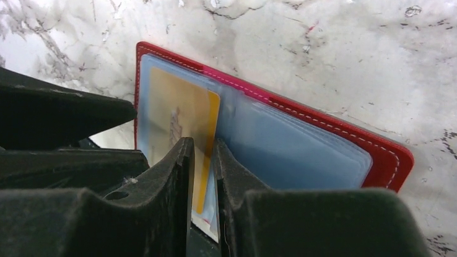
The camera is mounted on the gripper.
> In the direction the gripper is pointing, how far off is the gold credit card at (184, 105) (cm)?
2.3 centimetres
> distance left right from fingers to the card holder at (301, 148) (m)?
Right by 0.045 metres
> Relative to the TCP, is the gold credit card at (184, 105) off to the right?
No
